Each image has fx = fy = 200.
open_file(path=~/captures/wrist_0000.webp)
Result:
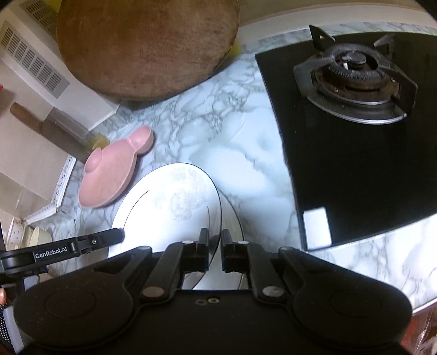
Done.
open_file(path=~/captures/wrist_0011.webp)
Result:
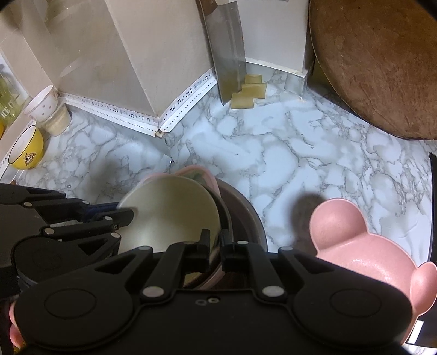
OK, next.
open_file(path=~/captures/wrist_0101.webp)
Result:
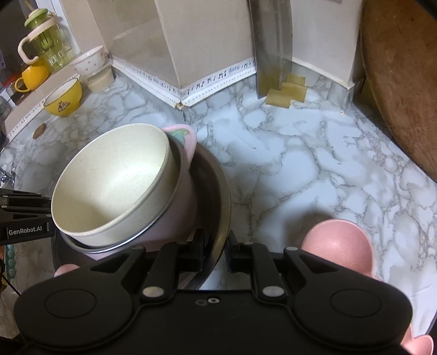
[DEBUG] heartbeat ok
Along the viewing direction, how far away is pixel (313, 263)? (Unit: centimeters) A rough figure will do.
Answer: 8 cm
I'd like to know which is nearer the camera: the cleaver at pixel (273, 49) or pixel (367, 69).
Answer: pixel (367, 69)
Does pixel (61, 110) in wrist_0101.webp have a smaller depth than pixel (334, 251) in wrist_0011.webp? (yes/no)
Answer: no
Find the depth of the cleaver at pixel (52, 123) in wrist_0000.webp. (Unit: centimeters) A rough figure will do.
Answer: 38 cm
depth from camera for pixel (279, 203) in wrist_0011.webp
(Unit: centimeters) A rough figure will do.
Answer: 27 cm
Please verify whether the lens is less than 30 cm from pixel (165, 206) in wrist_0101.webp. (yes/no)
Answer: yes
